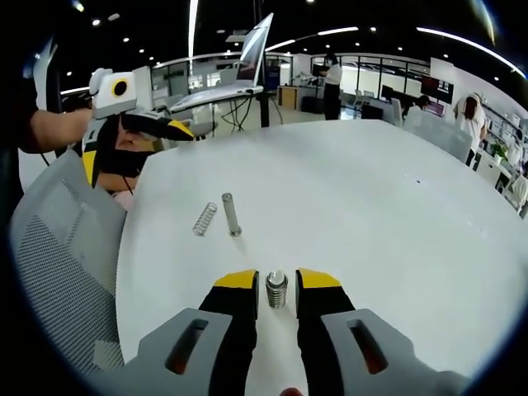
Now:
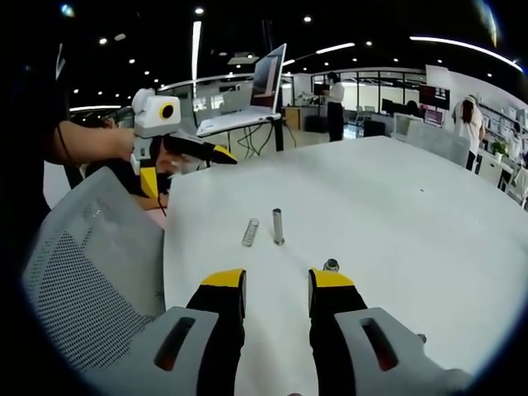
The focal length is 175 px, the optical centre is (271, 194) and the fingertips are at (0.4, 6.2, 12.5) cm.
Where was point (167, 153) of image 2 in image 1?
[127, 132]
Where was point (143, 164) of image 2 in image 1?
[88, 148]
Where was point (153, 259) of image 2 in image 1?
[110, 245]
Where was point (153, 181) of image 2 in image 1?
[89, 166]
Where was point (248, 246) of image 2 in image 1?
[200, 235]
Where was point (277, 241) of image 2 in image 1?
[233, 231]
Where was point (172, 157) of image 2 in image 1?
[132, 136]
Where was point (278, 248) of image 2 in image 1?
[233, 240]
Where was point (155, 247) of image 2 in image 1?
[115, 232]
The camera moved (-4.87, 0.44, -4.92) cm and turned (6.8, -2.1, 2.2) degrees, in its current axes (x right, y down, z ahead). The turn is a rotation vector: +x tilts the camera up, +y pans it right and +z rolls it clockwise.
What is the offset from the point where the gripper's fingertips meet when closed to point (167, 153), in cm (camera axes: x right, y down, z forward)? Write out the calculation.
Match in image 1: (127, 132)
Lens distortion: too large to triangulate
Depth by eye ≈ 25.5 cm
Right of the camera ≈ -17.7 cm
Down from the camera ≈ -6.9 cm
Offset = (right, down, depth) - fingertips = (-17.7, -6.9, 25.5) - (0.4, 6.2, 12.5) = (-18.1, -13.1, 13.0) cm
If I closed now, would that point be between the fingertips? no
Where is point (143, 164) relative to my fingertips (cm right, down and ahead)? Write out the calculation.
Match in image 1: (88, 148)
Lens distortion: too large to triangulate
Depth by eye ≈ 17.9 cm
Right of the camera ≈ -16.3 cm
Down from the camera ≈ -3.8 cm
Offset = (right, down, depth) - fingertips = (-16.3, -3.8, 17.9) - (0.4, 6.2, 12.5) = (-16.7, -10.0, 5.4) cm
If I closed now, would that point be between the fingertips? no
